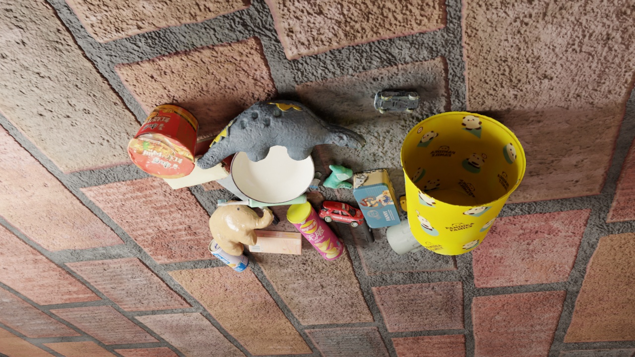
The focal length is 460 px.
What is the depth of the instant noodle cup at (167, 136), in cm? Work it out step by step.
Edge pixels: (164, 104), (164, 178)
Physical size across the view: about 16.0 cm
Apparent size = 178 - 104 = 74 px
Depth = focal length * physical size / apparent size = 460 * 16.0 / 74 = 99.5 cm
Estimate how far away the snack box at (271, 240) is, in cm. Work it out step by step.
Edge pixels: (248, 246), (301, 249)
Physical size across the view: about 15.6 cm
Apparent size = sqrt((301 - 248)^2 + (249 - 246)^2) = 53 px
Depth = focal length * physical size / apparent size = 460 * 15.6 / 53 = 135.4 cm
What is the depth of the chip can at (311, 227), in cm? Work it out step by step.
Edge pixels: (291, 205), (339, 256)
Physical size across the view: about 19.2 cm
Apparent size = sqrt((339 - 291)^2 + (256 - 205)^2) = 70 px
Depth = focal length * physical size / apparent size = 460 * 19.2 / 70 = 126.2 cm
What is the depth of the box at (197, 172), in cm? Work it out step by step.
Edge pixels: (212, 138), (168, 185)
Physical size across the view: about 14.9 cm
Apparent size = sqrt((212 - 168)^2 + (185 - 138)^2) = 64 px
Depth = focal length * physical size / apparent size = 460 * 14.9 / 64 = 107.1 cm
